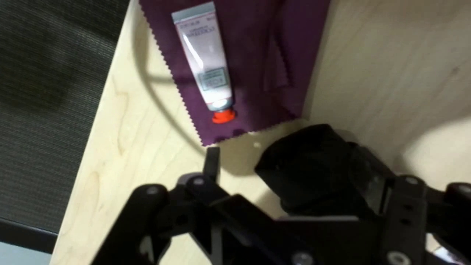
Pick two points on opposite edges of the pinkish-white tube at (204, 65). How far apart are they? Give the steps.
Physical size ≈ 2.6 cm
Endpoints: (191, 70), (225, 59)
Apparent size = √((225 − 191)² + (70 − 59)²) = 36 px
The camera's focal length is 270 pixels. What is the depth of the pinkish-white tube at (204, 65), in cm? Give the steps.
Depth = focal length × physical size / apparent size = 270 × 2.6 / 36 = 19.5 cm
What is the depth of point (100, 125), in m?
0.22
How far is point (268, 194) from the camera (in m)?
0.25
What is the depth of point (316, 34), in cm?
18.9
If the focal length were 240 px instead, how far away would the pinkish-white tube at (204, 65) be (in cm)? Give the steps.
Depth = focal length × physical size / apparent size = 240 × 2.6 / 36 = 17.3 cm
